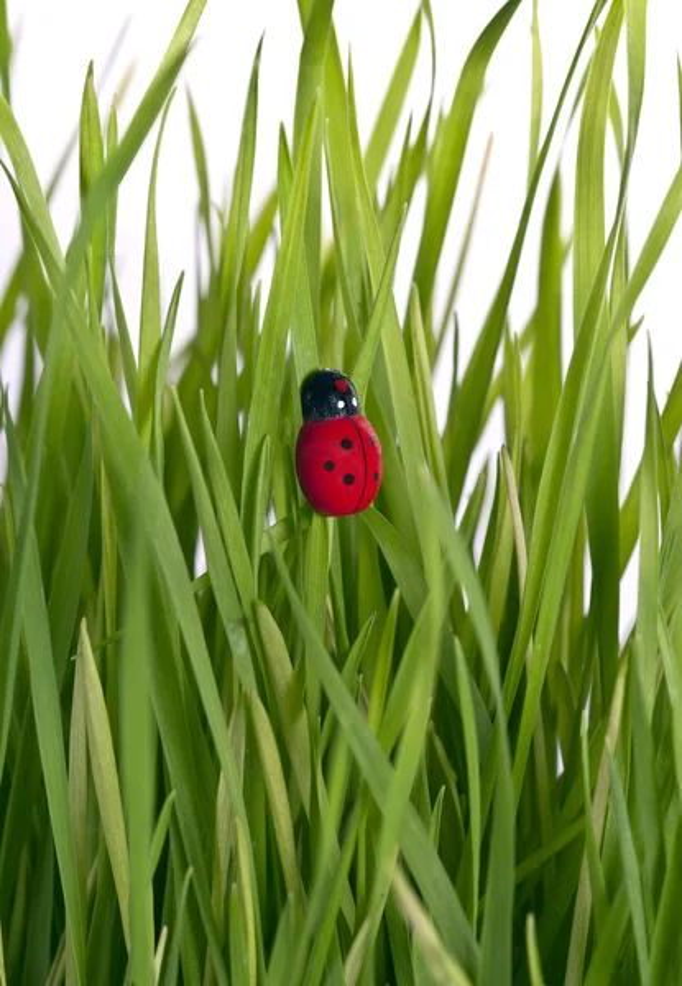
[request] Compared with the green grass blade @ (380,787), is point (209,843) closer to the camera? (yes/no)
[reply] no
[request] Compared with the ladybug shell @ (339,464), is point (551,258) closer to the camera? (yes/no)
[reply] no
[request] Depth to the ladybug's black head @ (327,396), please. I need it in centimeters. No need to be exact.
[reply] 15 cm
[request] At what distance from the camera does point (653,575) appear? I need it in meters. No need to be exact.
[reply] 0.15 m
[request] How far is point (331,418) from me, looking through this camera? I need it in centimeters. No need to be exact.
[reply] 15 cm
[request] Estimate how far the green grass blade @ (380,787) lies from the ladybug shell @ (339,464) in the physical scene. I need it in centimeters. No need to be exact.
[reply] 3 cm
